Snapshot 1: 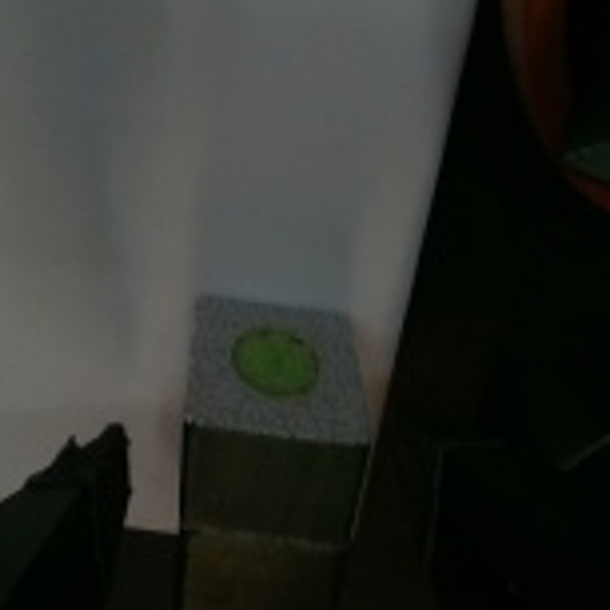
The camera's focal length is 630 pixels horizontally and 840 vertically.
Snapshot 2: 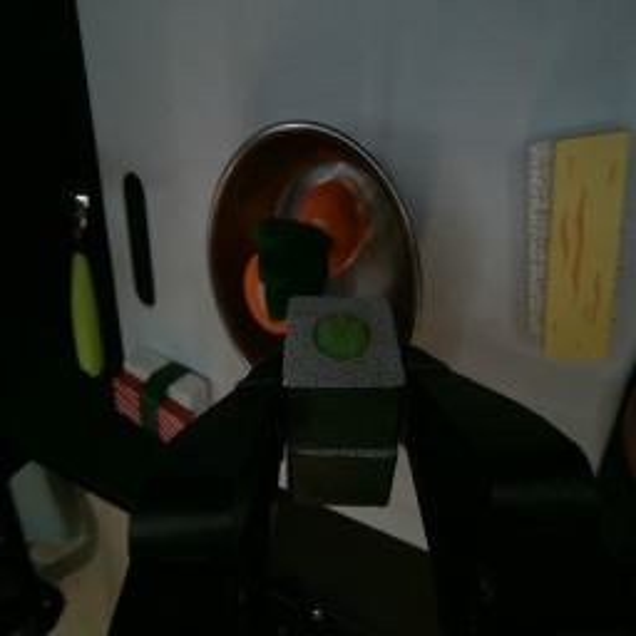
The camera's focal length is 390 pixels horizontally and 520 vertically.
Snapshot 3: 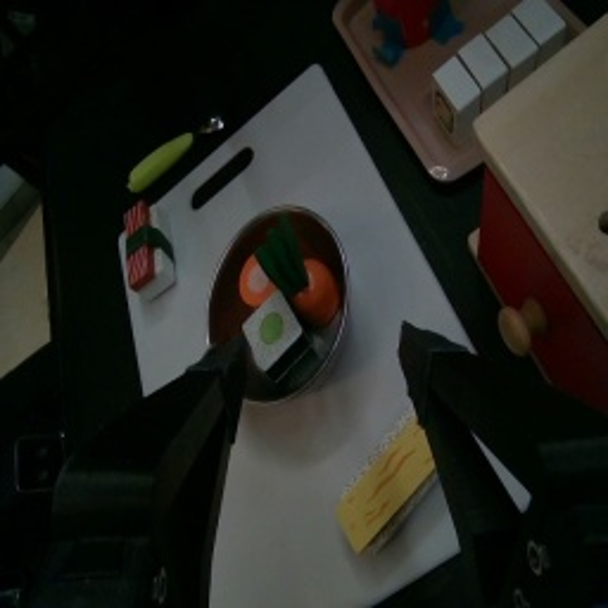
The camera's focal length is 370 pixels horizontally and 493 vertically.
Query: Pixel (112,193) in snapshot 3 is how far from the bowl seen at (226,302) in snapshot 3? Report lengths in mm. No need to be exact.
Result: 267
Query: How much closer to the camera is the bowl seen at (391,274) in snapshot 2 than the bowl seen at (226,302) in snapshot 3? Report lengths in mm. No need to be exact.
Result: 83
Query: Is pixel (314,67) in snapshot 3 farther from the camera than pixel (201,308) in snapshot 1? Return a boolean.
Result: True
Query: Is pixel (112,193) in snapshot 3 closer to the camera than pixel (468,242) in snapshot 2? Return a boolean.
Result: False
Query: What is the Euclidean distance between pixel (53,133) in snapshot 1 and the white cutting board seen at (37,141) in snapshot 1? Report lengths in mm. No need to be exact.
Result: 4
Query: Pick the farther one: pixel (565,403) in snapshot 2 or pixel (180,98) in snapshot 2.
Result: pixel (180,98) in snapshot 2
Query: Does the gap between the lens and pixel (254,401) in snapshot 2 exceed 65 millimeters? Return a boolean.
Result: True
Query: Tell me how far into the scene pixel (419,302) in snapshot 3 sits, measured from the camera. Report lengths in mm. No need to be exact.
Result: 297
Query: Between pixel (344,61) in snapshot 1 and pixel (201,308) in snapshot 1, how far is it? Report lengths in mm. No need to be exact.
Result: 51
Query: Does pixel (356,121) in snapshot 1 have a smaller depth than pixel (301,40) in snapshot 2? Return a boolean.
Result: True
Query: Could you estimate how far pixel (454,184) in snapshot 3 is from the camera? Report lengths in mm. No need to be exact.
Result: 317
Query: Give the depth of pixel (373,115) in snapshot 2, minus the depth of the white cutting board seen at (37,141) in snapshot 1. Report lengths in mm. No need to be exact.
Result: 85
